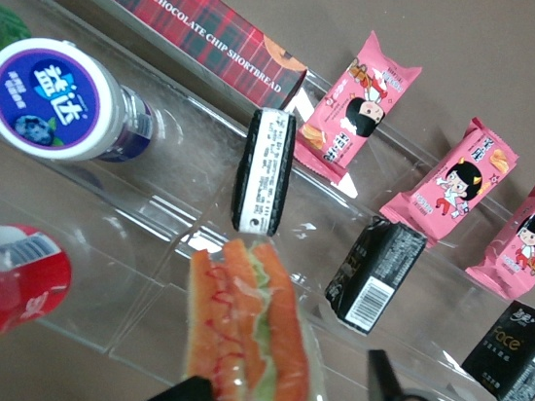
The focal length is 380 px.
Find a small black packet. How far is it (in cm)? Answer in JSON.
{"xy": [387, 247], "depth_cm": 23.7}
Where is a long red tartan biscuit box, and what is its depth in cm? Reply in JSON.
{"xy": [206, 28], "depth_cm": 23.2}
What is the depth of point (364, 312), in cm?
23.9
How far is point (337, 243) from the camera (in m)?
0.374
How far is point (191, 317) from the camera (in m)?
0.163
